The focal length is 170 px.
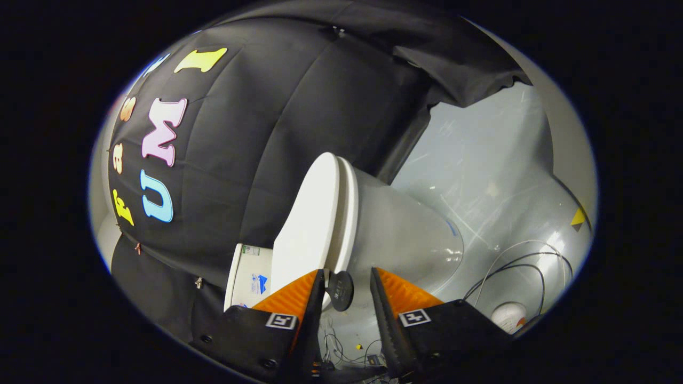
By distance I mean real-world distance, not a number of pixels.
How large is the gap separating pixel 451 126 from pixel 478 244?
1.696 feet

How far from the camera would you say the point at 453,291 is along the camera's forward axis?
346mm

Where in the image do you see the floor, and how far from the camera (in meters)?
(491, 165), 0.383 meters

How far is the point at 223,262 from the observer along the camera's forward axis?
828mm

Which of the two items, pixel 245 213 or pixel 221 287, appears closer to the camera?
pixel 245 213

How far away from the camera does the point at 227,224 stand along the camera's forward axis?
0.721 metres

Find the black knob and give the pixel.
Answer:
(339,290)

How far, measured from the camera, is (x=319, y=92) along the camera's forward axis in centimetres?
54.0

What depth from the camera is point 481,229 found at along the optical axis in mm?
373

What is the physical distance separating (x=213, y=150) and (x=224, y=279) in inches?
39.62

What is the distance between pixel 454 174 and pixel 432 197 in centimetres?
12.6

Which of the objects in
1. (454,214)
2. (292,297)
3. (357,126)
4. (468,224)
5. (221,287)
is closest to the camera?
(292,297)

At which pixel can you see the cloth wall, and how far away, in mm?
(277, 118), 555 mm

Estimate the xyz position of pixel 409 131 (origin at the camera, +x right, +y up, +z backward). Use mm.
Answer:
(290, 352, -702)

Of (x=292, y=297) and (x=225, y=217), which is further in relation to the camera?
(x=225, y=217)

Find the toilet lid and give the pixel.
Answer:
(310,219)

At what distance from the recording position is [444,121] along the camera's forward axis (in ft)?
1.922

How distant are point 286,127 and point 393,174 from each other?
0.510 m

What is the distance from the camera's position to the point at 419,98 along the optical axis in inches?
24.91

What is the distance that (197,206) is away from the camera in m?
0.626

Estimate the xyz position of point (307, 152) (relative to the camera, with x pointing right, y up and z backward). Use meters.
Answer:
(-0.151, 0.213, -0.660)
